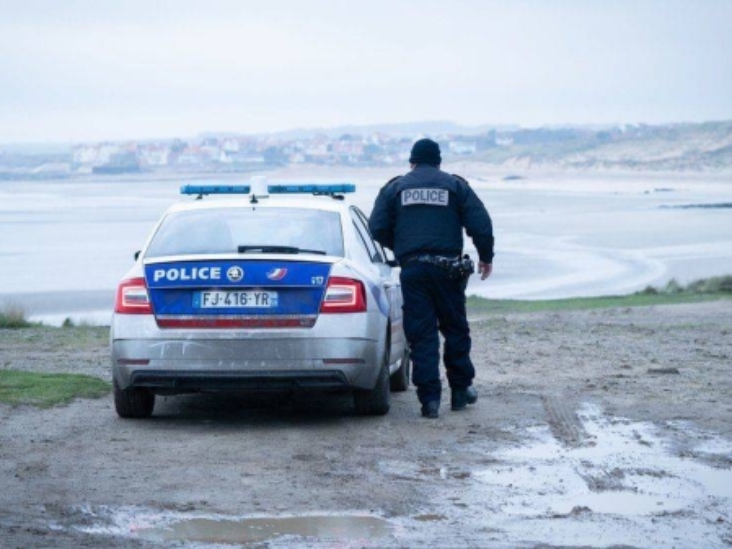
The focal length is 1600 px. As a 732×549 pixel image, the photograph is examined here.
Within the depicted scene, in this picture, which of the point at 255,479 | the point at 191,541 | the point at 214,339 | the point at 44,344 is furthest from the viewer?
the point at 44,344

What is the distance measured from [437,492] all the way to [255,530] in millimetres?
1332

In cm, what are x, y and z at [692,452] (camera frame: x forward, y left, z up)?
(986, -201, -109)

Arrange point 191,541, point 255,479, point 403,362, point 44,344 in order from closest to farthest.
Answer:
point 191,541 → point 255,479 → point 403,362 → point 44,344

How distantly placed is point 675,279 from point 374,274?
108 feet

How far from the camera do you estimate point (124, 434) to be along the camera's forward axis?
10679 mm

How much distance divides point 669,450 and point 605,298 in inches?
941

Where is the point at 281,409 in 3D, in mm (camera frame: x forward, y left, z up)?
(12184, 645, -1029)

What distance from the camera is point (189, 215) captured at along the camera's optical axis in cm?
1155

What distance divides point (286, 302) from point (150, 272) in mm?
953

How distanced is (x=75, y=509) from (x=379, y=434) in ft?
10.5

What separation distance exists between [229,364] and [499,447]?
187 centimetres

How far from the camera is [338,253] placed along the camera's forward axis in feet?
36.6

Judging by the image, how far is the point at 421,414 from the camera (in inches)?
462

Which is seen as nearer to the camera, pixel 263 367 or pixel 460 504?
pixel 460 504

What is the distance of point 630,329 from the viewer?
21.2 metres

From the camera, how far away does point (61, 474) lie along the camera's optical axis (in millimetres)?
8920

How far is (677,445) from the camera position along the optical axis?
33.3 ft

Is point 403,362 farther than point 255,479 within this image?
Yes

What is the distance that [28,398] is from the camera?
40.9ft

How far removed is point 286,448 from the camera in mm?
10021

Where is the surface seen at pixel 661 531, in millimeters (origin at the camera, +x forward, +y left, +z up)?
(7398, -1361, -1188)
